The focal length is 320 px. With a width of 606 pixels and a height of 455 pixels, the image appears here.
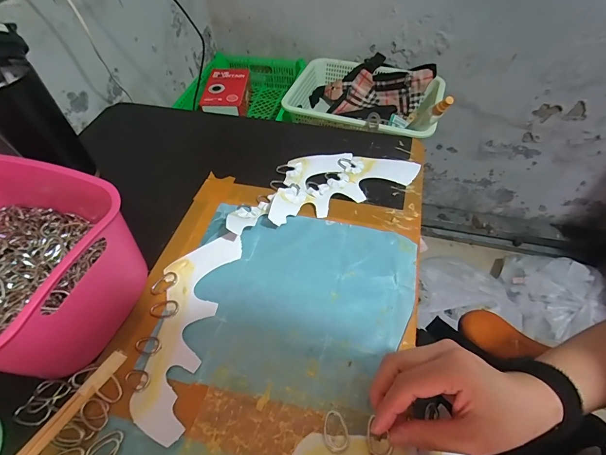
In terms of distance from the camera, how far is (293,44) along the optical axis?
96.4 cm

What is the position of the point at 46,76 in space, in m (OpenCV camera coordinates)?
(-0.413, -0.244, 0.524)

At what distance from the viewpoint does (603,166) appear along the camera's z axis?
105.5 cm

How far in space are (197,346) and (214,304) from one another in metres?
0.048

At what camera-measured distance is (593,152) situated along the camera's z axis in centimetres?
102.6

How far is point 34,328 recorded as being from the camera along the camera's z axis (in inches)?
10.74

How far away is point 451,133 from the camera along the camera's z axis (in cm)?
107.7

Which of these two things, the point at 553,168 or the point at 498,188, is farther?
the point at 498,188

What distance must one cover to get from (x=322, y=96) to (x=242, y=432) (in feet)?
2.996

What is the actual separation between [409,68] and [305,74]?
11.79 inches

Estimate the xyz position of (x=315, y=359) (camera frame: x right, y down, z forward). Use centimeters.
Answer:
(1.3, 13.5, 33.1)

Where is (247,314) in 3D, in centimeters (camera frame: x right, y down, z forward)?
(-6.2, 9.8, 36.4)

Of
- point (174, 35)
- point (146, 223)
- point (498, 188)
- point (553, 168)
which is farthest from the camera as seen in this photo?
point (498, 188)

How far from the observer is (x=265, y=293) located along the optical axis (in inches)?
14.97

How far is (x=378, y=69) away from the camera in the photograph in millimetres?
929

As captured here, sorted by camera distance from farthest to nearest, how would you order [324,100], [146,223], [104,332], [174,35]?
[324,100], [174,35], [146,223], [104,332]

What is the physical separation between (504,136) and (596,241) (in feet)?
1.866

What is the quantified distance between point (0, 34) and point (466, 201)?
1.362 metres

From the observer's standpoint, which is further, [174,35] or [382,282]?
[174,35]

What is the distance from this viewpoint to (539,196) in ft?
3.937

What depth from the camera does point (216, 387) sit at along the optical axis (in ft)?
1.045

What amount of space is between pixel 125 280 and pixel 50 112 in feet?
0.864
